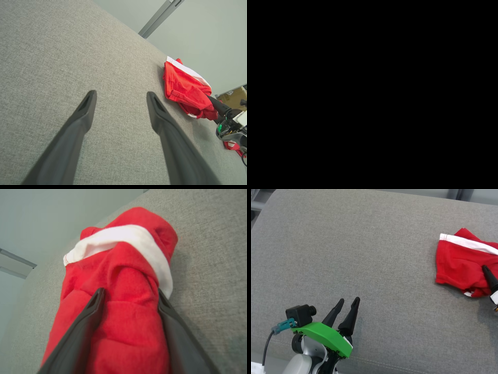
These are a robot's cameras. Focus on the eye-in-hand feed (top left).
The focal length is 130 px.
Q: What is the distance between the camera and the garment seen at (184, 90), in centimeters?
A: Looks like 31.5 cm.
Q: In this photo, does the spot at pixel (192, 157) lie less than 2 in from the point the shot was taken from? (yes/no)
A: no
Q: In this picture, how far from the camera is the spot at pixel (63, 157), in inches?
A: Somewhere near 2.4 in.
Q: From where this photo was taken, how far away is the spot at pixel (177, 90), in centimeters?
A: I'd estimate 31.3 cm.
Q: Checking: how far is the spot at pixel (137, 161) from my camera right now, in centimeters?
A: Looks like 20.3 cm.
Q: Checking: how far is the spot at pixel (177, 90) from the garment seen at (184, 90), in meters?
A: They're about 0.020 m apart.
